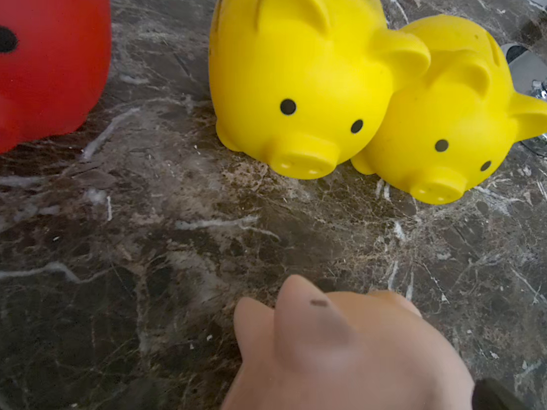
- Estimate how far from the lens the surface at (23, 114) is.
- 0.130 m.
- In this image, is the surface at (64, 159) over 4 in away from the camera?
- Yes.
